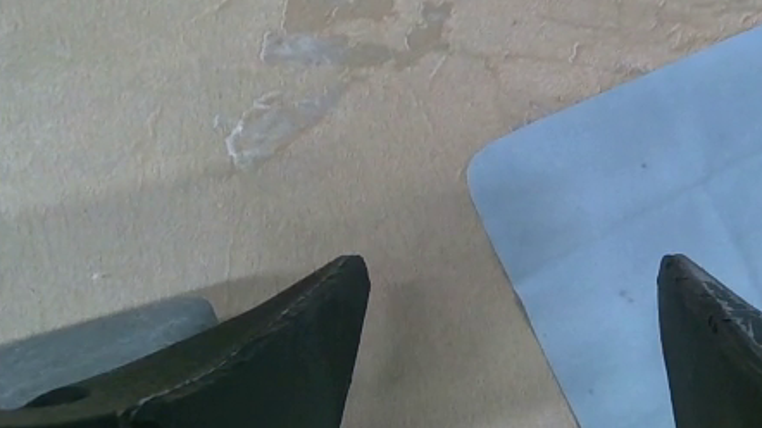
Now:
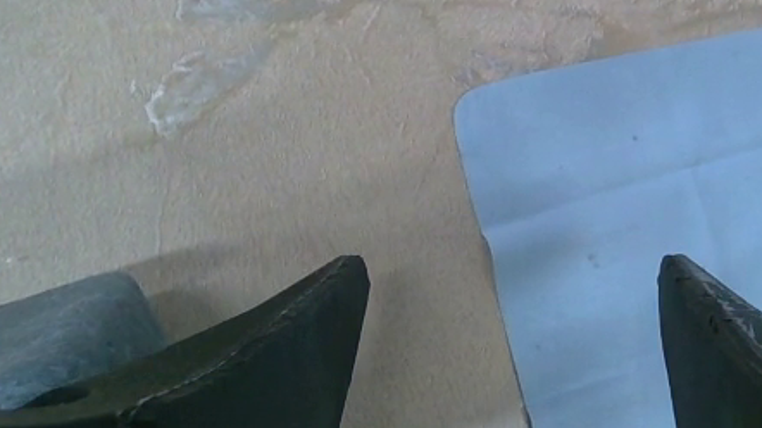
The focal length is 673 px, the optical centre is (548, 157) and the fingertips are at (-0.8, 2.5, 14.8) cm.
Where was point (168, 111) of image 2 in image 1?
[245, 145]
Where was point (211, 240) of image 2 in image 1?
[275, 269]
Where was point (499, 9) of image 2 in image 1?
[557, 64]
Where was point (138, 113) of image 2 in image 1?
[219, 145]
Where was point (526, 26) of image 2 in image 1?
[582, 81]
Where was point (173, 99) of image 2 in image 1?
[251, 134]
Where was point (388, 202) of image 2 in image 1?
[442, 243]
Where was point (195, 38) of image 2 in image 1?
[275, 79]
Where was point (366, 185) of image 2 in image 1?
[422, 225]
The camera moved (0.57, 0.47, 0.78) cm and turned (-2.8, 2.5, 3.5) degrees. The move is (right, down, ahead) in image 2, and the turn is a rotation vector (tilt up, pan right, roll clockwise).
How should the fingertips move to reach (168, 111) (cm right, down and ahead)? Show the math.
Same point in image 1: (245, 145)
Lens distortion: small
Corrected for the turn = (245, 145) rotated by (2.8, -2.5, -3.5) degrees = (207, 131)
Shift in x = 207 - 168 = 39 px
Pixels from centre = 207 - 548 = -341 px
Depth = (focal length × move right - pixels from centre × move ahead) / shift = (673 × 0.57 - (-341) × 0.78) / 39 = (383.61 - (-265.98)) / 39 = 649.59 / 39 = 16.7 cm
Right of the camera = (x - centre x) × depth / focal length = (168 - 548) × 16.7 / 673 = -9.4 cm
Down from the camera = (y - centre y) × depth / focal length = (111 - 157) × 16.7 / 673 = -1.1 cm
From the fingertips = (right, down, depth) - fingertips = (-9.4, -1.1, 16.7) - (-0.8, 2.5, 14.8) = (-8.6, -3.6, 1.9) cm
If I closed now, would that point be between the fingertips? no
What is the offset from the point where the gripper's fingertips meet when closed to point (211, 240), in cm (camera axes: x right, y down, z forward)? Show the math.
Same point in image 1: (275, 269)
Lens distortion: small
Corrected for the turn = (275, 269) rotated by (2.8, -2.5, -3.5) degrees = (249, 255)
Shift in x = 249 - 211 = 38 px
Pixels from centre = 249 - 548 = -299 px
Depth = (focal length × move right - pixels from centre × move ahead) / shift = (673 × 0.57 - (-299) × 0.78) / 38 = (383.61 - (-233.22)) / 38 = 616.83 / 38 = 16.2 cm
Right of the camera = (x - centre x) × depth / focal length = (211 - 548) × 16.2 / 673 = -8.1 cm
Down from the camera = (y - centre y) × depth / focal length = (240 - 157) × 16.2 / 673 = 2.0 cm
From the fingertips = (right, down, depth) - fingertips = (-8.1, 2.0, 16.2) - (-0.8, 2.5, 14.8) = (-7.3, -0.5, 1.4) cm
If I closed now, would that point be between the fingertips? no
